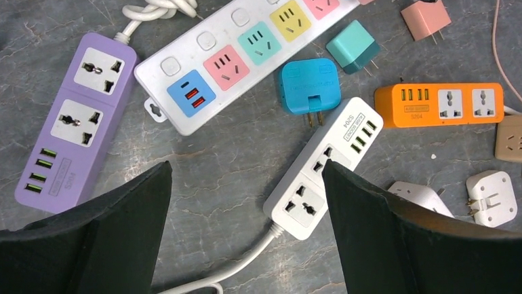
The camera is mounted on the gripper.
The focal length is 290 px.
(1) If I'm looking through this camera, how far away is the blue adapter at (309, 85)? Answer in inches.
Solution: Depth: 12.4 in.
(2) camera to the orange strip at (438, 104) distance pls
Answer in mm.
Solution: About 333 mm.
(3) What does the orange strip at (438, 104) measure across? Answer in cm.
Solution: About 4.9 cm across.
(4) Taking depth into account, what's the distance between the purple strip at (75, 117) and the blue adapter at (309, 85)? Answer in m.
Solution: The distance is about 0.226 m.
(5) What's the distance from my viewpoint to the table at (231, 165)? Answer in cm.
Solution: Estimated at 31.0 cm.
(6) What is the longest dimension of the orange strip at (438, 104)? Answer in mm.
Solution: Roughly 163 mm at its longest.
